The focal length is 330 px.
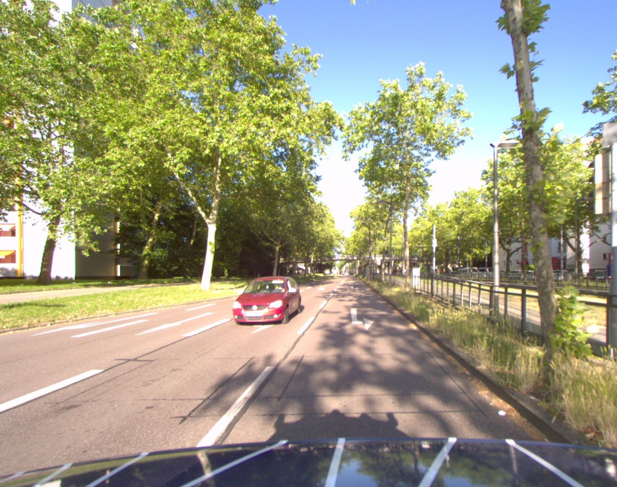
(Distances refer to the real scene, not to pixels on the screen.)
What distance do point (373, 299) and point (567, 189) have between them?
581 inches

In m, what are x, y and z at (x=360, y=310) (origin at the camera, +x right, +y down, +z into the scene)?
(2.19, 2.83, 13.37)

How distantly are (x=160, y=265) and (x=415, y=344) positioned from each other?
35.6 m

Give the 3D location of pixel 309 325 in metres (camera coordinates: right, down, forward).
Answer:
(0.06, 2.61, 10.20)

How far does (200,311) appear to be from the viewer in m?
15.5

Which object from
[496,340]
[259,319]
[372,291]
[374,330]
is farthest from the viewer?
[372,291]

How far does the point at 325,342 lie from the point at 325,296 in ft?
48.2

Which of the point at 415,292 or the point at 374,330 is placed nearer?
the point at 374,330

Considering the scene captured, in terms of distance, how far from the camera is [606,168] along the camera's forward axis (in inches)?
208

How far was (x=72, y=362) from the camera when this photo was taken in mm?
7074

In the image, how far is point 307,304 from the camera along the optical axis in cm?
1679

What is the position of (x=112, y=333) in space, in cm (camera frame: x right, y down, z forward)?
(-587, 275, 1036)

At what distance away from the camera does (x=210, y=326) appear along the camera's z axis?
10987 mm

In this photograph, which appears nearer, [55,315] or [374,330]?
[374,330]

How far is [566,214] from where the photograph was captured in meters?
3.97

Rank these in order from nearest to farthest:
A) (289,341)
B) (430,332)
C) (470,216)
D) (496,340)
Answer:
(496,340) → (430,332) → (289,341) → (470,216)

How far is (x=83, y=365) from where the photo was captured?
6.83 metres

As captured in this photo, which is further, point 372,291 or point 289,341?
point 372,291

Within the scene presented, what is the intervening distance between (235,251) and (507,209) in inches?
1634

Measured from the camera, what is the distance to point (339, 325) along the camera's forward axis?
9891mm

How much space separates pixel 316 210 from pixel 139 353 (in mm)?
33042

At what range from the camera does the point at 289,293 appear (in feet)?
40.3

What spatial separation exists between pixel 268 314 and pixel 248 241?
153ft
